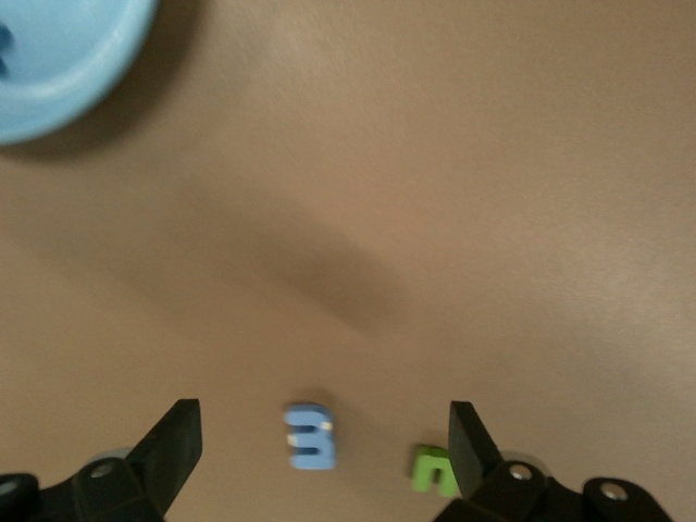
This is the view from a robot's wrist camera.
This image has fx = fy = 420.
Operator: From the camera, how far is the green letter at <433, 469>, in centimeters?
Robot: 22.7 centimeters.
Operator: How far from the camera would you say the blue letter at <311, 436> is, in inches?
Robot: 9.1 inches.
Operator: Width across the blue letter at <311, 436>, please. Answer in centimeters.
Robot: 2.6 centimeters.
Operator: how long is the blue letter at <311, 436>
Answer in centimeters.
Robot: 3.9 centimeters.
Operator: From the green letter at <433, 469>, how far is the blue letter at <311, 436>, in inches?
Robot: 2.7 inches.
